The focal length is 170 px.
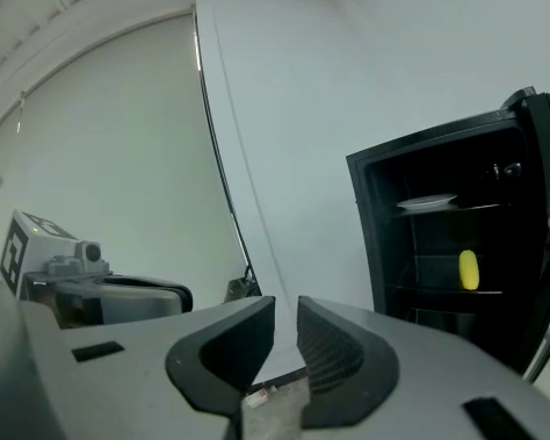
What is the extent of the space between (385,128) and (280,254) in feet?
3.041

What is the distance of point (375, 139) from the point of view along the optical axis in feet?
2.698

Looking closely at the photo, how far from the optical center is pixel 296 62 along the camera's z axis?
737 millimetres

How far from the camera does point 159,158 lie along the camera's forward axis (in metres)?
0.896

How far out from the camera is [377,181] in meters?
0.378

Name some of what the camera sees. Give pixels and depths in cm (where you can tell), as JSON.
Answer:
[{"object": "corn", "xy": [468, 269]}, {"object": "white plate", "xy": [426, 201], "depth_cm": 38.3}]

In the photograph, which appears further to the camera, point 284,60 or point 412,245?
point 284,60

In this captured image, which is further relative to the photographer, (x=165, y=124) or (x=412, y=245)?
(x=165, y=124)

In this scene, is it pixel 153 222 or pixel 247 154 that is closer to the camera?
pixel 247 154

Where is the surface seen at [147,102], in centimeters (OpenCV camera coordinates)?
(-81.1, -71.6, 84.7)

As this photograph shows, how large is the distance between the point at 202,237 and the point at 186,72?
1067mm

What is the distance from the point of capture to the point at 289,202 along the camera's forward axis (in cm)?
76.6

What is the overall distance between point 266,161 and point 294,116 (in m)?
0.268

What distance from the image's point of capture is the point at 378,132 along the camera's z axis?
0.824 m

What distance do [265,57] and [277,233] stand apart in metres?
0.911

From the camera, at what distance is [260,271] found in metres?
0.760

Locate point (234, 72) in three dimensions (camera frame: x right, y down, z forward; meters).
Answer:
(-0.210, -0.715, 0.695)

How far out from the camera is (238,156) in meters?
0.723
